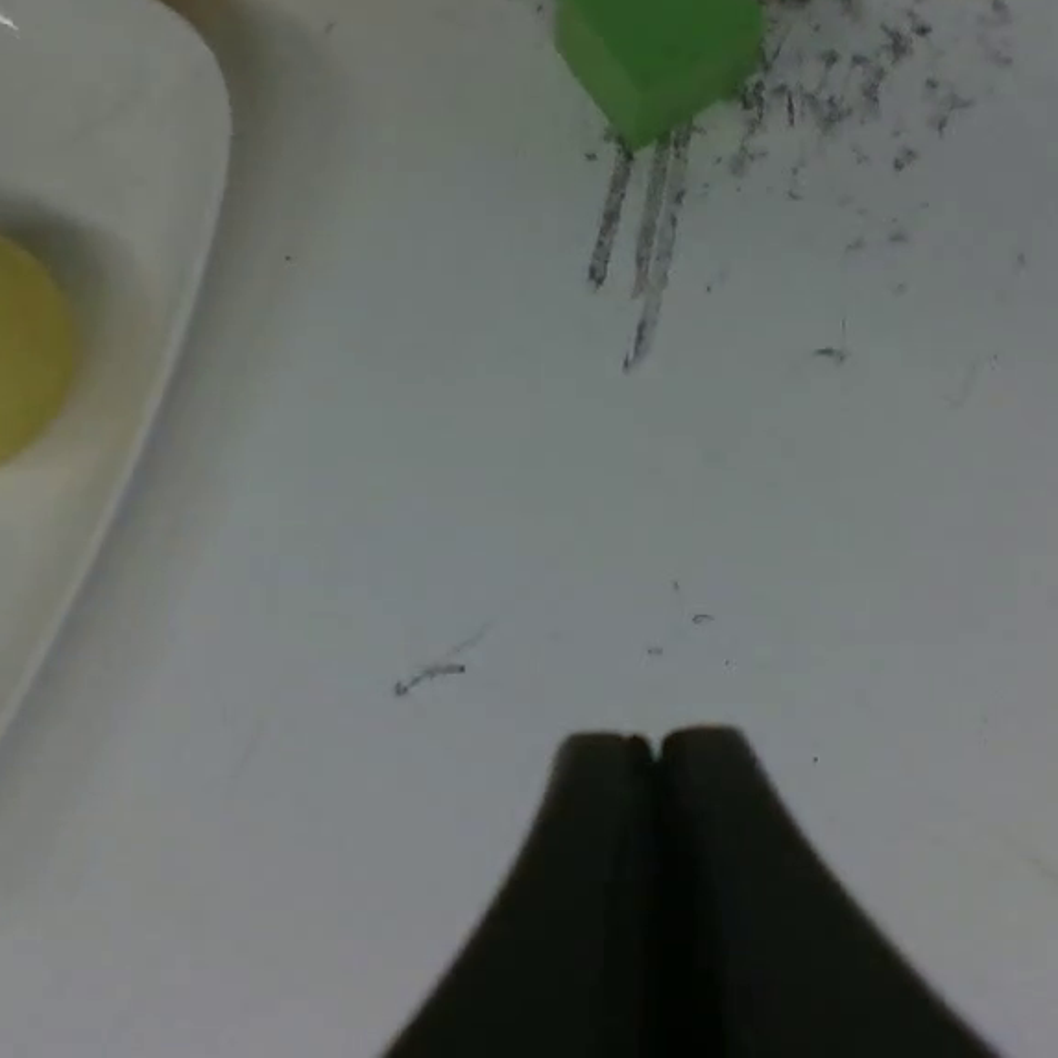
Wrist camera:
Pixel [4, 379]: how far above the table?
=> Its height is 0.035m.
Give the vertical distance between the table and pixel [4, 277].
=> Its height is 0.035m.
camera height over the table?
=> It's 0.380m up.
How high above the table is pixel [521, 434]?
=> It's 0.000m up.
